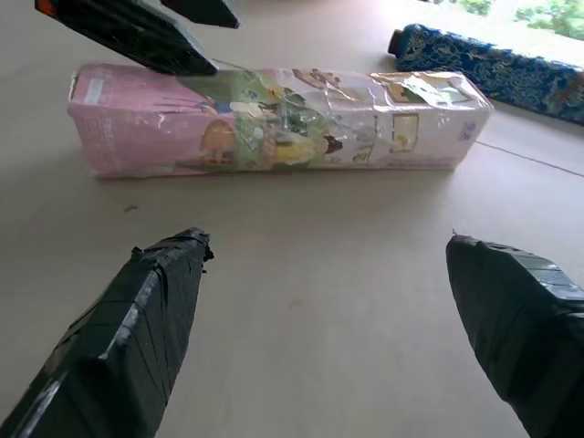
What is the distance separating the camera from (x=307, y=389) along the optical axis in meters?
0.149

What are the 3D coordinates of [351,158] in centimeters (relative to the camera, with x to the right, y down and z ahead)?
(4.4, -4.2, 24.8)

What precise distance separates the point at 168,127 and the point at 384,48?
12.45 inches

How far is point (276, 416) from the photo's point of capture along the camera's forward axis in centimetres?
14.0

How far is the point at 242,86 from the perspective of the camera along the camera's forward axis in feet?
0.755

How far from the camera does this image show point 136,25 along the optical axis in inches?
7.97

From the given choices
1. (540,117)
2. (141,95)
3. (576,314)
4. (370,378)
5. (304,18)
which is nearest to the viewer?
(576,314)

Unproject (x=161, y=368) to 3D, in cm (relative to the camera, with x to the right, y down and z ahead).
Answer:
(-2.5, 2.9, 7.0)

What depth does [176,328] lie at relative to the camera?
0.078 m

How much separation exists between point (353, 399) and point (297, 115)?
0.522 ft

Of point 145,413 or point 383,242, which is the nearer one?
point 145,413

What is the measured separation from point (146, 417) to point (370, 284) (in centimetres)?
14.4

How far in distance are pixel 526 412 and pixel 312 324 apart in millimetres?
109

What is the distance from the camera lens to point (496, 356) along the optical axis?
76mm

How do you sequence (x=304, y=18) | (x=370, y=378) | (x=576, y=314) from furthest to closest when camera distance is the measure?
(x=304, y=18) → (x=370, y=378) → (x=576, y=314)

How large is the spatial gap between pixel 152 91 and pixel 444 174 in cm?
20.8

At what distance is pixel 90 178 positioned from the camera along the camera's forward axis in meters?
0.230

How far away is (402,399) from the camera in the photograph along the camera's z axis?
0.477ft

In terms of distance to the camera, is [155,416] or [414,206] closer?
[155,416]

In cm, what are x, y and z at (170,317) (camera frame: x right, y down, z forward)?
(-2.5, 2.1, 7.5)

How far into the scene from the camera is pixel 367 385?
15.1cm

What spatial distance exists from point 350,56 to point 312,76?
188 millimetres

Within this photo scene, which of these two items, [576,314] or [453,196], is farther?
[453,196]
